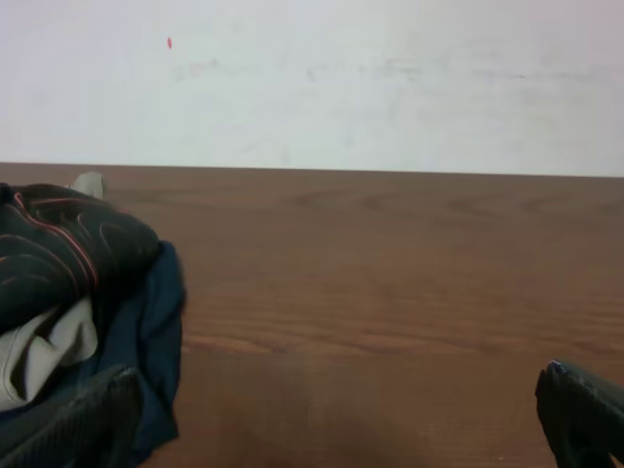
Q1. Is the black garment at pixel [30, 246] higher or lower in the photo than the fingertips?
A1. In the photo, the black garment at pixel [30, 246] appears higher than the fingertips.

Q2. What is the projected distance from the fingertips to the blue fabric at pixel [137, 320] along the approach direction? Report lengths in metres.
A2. Roughly 0.178m ahead of the tips.

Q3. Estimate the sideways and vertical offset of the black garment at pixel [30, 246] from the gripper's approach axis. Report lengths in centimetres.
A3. Move 18.6cm to the left and 4.5cm down.

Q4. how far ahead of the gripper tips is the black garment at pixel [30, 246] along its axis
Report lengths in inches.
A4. Close to 6.0in.

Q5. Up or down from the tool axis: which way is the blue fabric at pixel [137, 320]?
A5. It's down in the gripper's frame.

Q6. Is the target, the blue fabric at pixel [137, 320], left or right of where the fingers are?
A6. For the blue fabric at pixel [137, 320], it's left.

